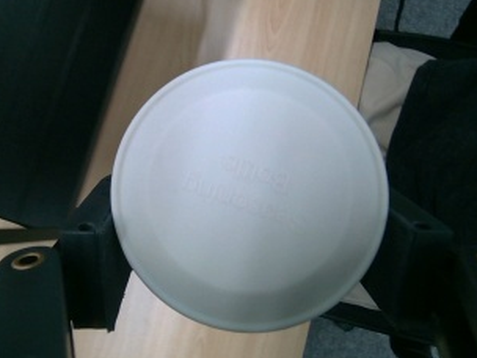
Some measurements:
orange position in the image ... not in the image
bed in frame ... false
